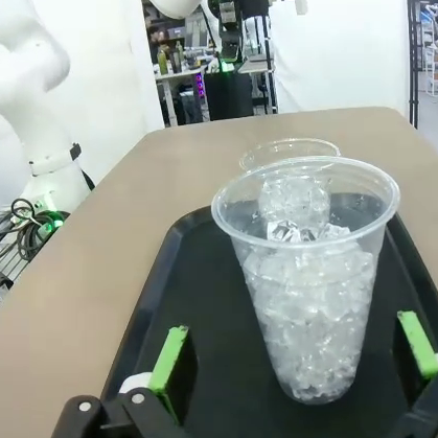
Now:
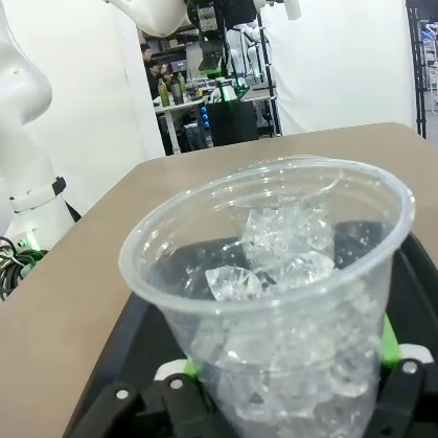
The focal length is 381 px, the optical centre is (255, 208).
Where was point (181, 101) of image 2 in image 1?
[179, 70]
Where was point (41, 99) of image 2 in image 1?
[60, 70]
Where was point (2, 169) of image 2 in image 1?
[22, 136]
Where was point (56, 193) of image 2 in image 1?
[73, 159]
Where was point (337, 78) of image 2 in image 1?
[334, 56]
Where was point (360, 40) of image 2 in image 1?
[359, 20]
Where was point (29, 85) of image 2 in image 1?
[50, 56]
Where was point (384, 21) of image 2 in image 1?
[383, 4]
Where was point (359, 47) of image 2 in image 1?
[357, 27]
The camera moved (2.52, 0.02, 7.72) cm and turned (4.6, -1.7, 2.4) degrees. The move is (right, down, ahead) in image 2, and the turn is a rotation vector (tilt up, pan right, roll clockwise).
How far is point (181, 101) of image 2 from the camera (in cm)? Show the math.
In image 1: (179, 70)
Lens distortion: too large to triangulate
Estimated depth ≈ 306.5 cm
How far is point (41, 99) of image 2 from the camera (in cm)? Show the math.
In image 1: (60, 70)
Lens distortion: too large to triangulate
Estimated depth ≈ 68.3 cm
